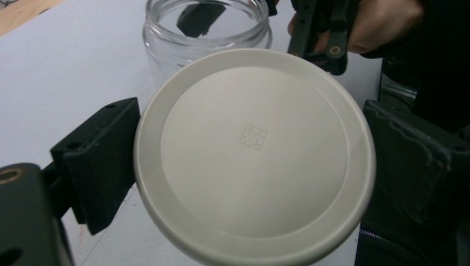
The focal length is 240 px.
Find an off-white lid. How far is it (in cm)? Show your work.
Position in the image: (252, 151)
Edges: (134, 157), (374, 157)
Size in pixels = 374 - 134 = 240 px
Actual size ≈ 7.8 cm
Distance from the camera = focal length * actual size / size in pixels = 240 * 7.8 / 240 = 7.8 cm
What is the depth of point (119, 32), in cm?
35.6
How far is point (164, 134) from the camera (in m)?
0.083
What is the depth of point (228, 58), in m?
0.093
